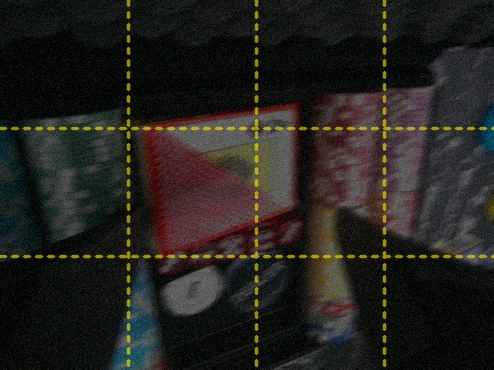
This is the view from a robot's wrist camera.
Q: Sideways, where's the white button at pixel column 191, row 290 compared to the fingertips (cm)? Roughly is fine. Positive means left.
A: 3
